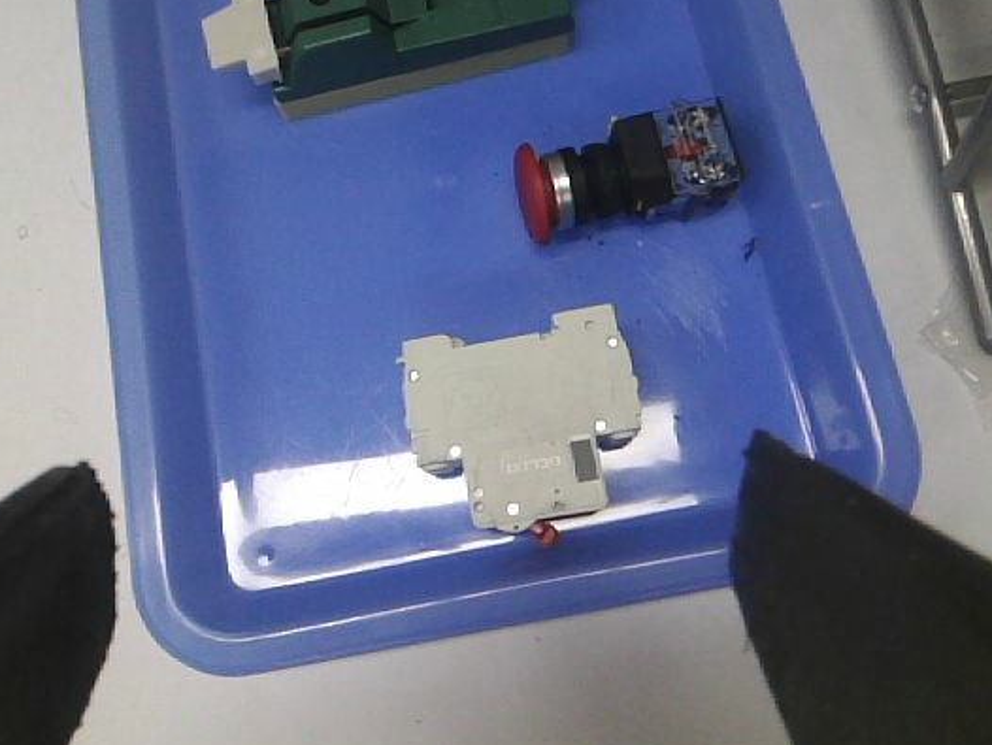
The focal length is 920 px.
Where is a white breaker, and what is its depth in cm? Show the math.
Location: (527, 417)
Edges: (411, 446), (639, 404)
Span in the image = √((639 − 411)² + (446 − 404)²) = 232 px
True span ≈ 7.6 cm
Depth = focal length × true span ÷ span in the image = 920 × 7.6 ÷ 232 = 30.1 cm
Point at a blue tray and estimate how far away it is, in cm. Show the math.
Location: (178, 366)
Edges: (105, 291), (847, 220)
Span in the image = √((847 − 105)² + (291 − 220)²) = 745 px
True span ≈ 26.4 cm
Depth = focal length × true span ÷ span in the image = 920 × 26.4 ÷ 745 = 32.6 cm
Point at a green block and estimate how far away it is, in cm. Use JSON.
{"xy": [404, 19], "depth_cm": 35.0}
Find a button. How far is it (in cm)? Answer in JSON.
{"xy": [627, 172], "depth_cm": 32.7}
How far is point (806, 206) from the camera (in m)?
0.318
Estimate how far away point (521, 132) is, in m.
0.367
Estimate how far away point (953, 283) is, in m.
0.336
